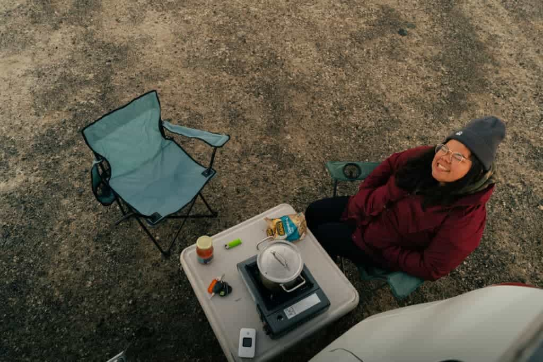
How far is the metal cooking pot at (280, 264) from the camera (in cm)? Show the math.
Edges: (270, 236), (270, 289)
Actual span parallel to the image plane ~ 21.6 cm
Span in pixels = 289 - 236 = 53 px
Focal length ~ 390 px
Distance from the camera = focal length * actual span / span in pixels = 390 * 21.6 / 53 = 158.9 cm
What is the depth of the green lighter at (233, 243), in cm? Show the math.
Edges: (224, 247), (241, 240)
Actual span parallel to the image plane ~ 8.8 cm
Span in pixels = sqrt((241 - 224)**2 + (247 - 240)**2) = 18 px
Distance from the camera = focal length * actual span / span in pixels = 390 * 8.8 / 18 = 190.7 cm
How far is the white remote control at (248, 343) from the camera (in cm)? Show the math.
Edges: (248, 328), (246, 358)
Actual span parallel to the image plane ~ 12.5 cm
Span in pixels = sqrt((248 - 246)**2 + (358 - 328)**2) = 30 px
Distance from the camera = focal length * actual span / span in pixels = 390 * 12.5 / 30 = 162.5 cm
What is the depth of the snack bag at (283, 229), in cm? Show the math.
Edges: (266, 227), (306, 227)
Actual span parallel to the image plane ~ 19.8 cm
Span in pixels = 306 - 266 = 40 px
Distance from the camera = focal length * actual span / span in pixels = 390 * 19.8 / 40 = 193.1 cm
